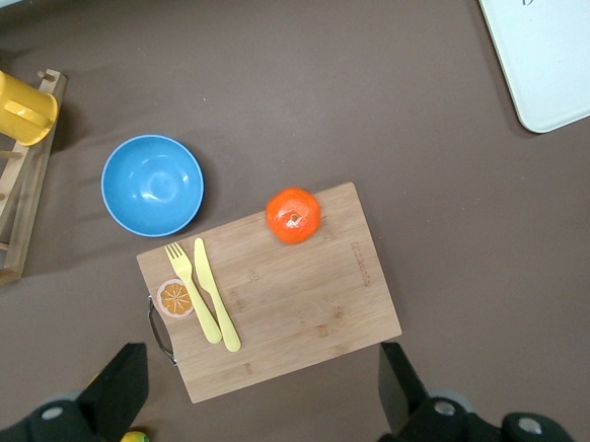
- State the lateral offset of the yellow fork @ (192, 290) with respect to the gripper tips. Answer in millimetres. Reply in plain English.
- The lateral move that lines the hand up with the yellow fork @ (192, 290) is 128 millimetres to the left.
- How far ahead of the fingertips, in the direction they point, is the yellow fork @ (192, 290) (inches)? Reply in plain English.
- The remaining forward travel before the fingers are even with the yellow fork @ (192, 290) is 15.2 inches.
